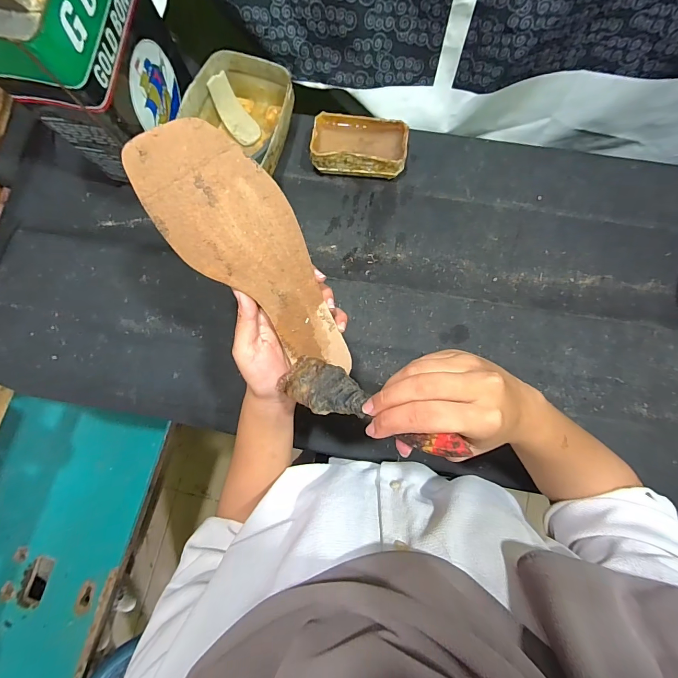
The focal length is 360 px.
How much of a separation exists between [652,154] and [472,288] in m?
0.561

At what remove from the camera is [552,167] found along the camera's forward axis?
508 mm

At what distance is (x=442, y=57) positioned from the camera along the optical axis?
0.543 metres

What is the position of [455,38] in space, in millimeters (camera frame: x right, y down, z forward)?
(165, -428, 513)

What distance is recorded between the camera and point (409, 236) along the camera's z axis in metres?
0.530

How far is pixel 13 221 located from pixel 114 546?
58.4 centimetres

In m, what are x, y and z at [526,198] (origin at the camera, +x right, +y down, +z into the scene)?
(0.260, -0.195, 0.501)

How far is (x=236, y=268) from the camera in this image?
0.265 metres

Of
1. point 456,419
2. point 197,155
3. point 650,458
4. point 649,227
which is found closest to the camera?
point 456,419

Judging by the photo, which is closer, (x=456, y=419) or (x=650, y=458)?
(x=456, y=419)

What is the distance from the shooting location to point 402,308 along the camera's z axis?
479 mm

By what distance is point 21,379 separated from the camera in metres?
0.478

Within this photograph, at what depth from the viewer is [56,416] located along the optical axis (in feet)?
2.405

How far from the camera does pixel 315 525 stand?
0.274 meters

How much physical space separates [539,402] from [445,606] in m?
0.153

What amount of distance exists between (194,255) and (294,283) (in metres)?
0.075

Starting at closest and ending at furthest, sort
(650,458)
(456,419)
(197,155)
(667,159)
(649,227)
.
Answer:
(456,419) → (197,155) → (650,458) → (649,227) → (667,159)

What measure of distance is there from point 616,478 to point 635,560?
9.0 cm

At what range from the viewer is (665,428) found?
441 millimetres

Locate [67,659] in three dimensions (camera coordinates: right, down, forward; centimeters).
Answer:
(-48.0, 56.6, 63.7)

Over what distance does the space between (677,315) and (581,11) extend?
424mm

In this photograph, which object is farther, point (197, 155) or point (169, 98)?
point (169, 98)

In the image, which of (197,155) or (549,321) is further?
(549,321)
